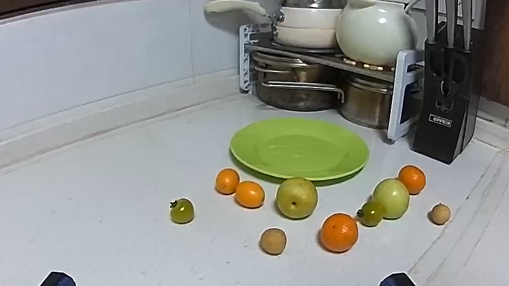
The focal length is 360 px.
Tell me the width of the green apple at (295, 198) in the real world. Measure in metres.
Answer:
0.049 metres
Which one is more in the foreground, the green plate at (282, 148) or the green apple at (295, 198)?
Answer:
the green apple
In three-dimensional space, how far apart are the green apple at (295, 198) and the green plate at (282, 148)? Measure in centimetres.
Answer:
19.5 centimetres
